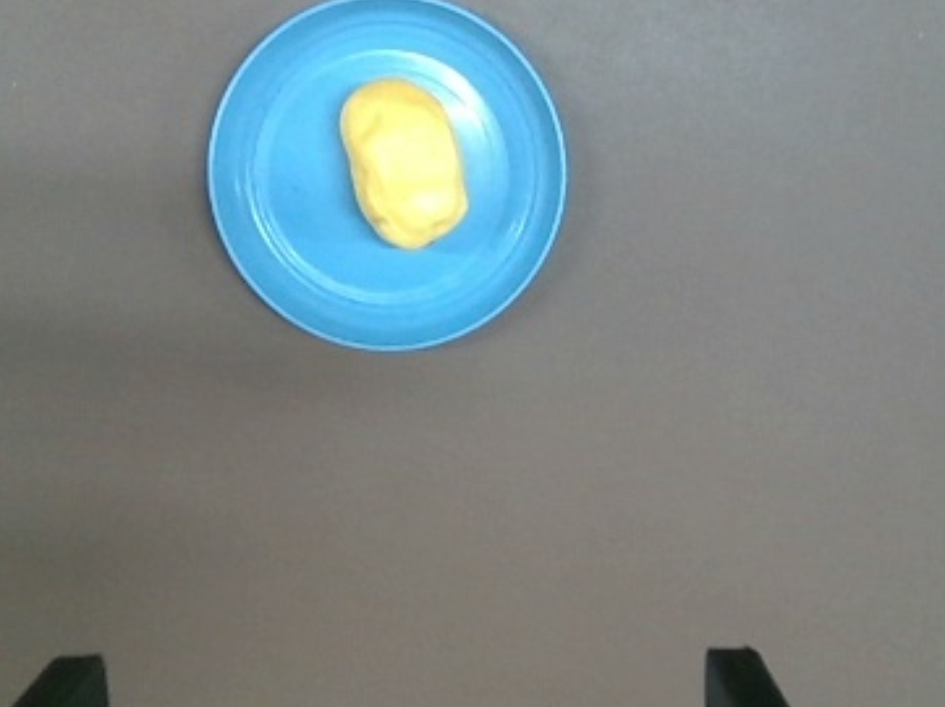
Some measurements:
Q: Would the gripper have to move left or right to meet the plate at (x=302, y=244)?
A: Left
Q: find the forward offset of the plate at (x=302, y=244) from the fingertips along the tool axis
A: 42.2 cm
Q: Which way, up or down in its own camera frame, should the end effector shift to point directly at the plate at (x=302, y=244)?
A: Up
